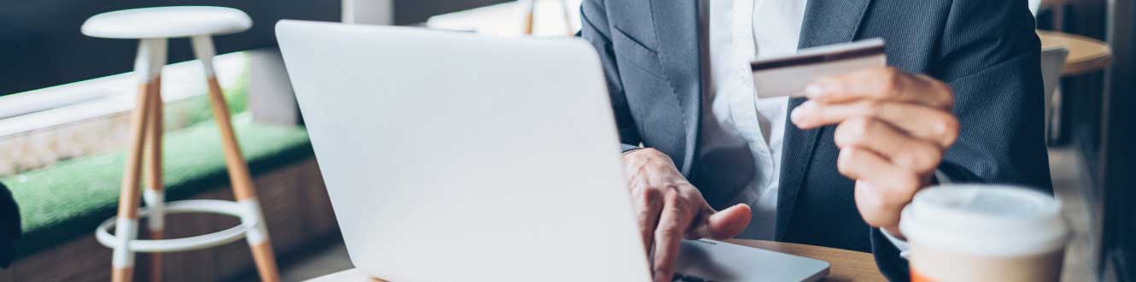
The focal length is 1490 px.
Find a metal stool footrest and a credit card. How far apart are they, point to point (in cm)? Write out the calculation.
Metal stool footrest: pixel (188, 240), depth ≈ 259.0 cm
Credit card: pixel (813, 66), depth ≈ 95.5 cm
Offset in the image plane ≈ 84.8 cm
Depth offset = 259.0 - 95.5 = 163.5 cm
Distance = sqrt(offset in the image plane^2 + depth offset^2) = sqrt(84.8^2 + 163.5^2) = 184.2 cm
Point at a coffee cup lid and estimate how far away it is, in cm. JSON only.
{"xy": [985, 220], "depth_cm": 85.6}
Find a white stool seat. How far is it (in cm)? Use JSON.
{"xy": [167, 21], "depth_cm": 249.6}
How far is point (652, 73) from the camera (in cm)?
174.8
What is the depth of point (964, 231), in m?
0.865
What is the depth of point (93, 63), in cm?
301.9
